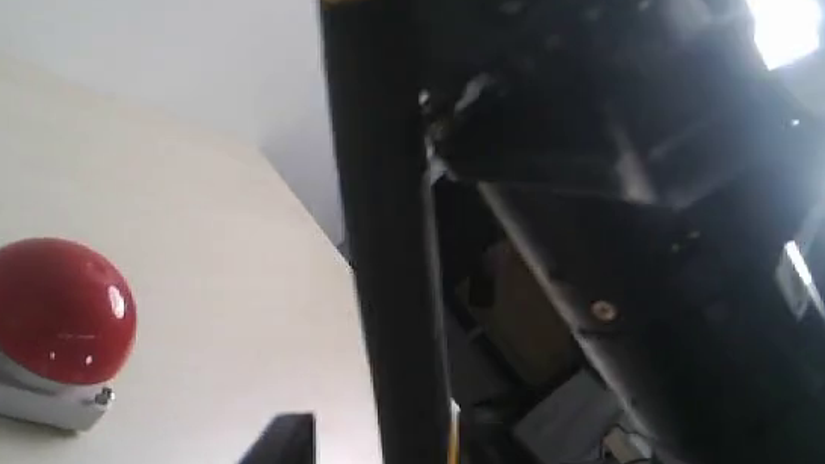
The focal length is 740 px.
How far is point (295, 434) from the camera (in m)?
0.10
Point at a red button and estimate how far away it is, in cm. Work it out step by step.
Position in the image: (50, 309)
Edge pixels: (13, 418), (57, 237)
Span in pixels = √((57 − 13)² + (418 − 237)²) = 186 px
Physical span ≈ 9.6 cm
Distance from the camera = focal length × physical span ÷ span in pixels = 740 × 9.6 ÷ 186 = 38.2 cm
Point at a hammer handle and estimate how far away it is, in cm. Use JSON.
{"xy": [380, 242], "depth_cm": 10.6}
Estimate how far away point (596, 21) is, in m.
0.15
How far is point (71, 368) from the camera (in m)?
0.38
